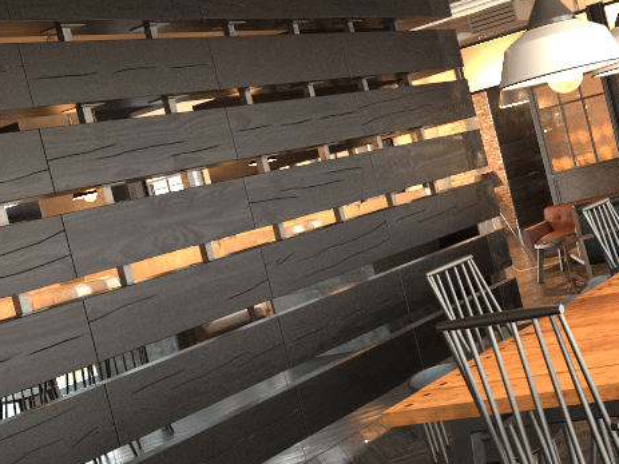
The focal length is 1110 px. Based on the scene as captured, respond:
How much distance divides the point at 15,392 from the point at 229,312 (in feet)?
4.28

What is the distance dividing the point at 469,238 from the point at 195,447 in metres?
3.11

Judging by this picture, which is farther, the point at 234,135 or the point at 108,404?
the point at 234,135

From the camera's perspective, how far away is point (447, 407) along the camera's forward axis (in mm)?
2899

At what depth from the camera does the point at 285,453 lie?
6098 mm

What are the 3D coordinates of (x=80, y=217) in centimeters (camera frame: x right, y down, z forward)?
(-99, -7, 526)

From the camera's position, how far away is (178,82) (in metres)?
5.88

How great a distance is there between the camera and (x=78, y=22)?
216 inches

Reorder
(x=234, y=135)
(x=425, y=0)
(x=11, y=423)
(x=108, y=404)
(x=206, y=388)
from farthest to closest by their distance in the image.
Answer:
(x=425, y=0), (x=234, y=135), (x=206, y=388), (x=108, y=404), (x=11, y=423)

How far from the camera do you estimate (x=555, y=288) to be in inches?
404

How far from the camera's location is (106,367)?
5.29m

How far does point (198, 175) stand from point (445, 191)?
33.5 ft

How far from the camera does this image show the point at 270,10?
21.5 ft

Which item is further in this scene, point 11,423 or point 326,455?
point 326,455

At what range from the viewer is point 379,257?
22.9ft

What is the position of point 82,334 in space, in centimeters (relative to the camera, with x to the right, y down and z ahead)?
(-95, 44, 516)

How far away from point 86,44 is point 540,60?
3.14 m

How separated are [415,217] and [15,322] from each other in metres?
3.13

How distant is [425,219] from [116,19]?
8.79 feet

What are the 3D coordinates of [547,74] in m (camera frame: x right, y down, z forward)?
(0.61, -0.40, 2.77)

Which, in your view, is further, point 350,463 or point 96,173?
point 350,463

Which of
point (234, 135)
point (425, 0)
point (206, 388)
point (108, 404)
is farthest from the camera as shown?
point (425, 0)

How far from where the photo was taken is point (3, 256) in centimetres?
492
